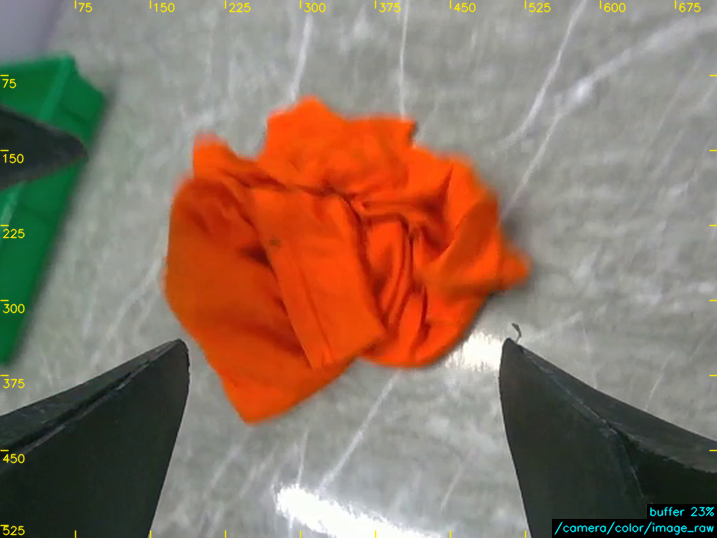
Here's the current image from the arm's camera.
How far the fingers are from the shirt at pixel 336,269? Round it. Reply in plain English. Roughly 9 in.
